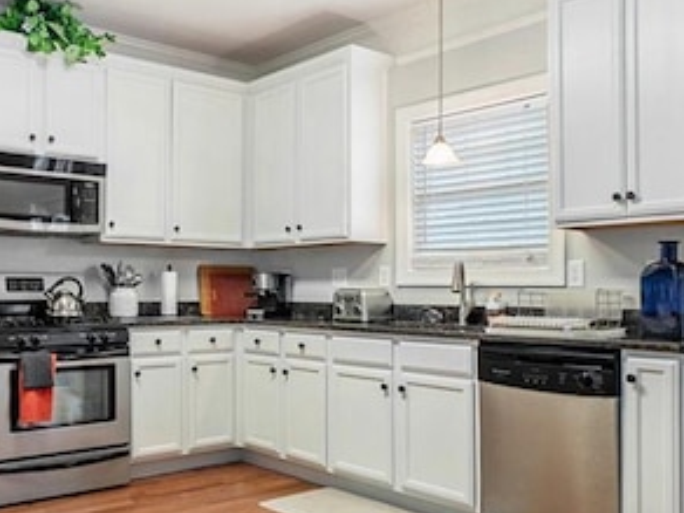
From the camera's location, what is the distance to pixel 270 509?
3693mm

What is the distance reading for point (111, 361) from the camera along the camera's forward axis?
13.3ft

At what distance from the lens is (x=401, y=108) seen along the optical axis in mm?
4638

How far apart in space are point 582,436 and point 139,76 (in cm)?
329

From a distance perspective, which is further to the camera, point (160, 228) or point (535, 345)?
point (160, 228)

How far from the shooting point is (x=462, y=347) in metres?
3.44

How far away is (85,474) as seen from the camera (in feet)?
12.7

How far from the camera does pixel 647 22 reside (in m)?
3.20

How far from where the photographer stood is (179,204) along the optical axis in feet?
15.8

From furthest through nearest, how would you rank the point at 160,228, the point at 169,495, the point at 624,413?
the point at 160,228
the point at 169,495
the point at 624,413

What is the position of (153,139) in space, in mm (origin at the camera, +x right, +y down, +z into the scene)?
(-1208, -740, 4688)

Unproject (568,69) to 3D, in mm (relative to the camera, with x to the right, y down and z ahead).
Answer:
(966, -809, 3437)

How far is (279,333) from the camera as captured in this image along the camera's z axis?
4360 millimetres

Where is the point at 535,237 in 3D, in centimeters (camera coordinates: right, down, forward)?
(97, -9, 398)

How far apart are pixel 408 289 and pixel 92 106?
218 cm

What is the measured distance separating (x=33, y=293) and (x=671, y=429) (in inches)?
136

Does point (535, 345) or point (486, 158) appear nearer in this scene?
point (535, 345)

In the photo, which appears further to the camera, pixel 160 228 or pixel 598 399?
pixel 160 228

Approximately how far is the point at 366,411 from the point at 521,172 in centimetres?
149

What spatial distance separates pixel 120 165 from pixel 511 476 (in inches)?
113

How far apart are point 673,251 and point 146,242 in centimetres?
298

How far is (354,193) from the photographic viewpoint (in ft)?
14.7

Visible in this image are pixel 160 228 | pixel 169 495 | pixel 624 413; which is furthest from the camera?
pixel 160 228
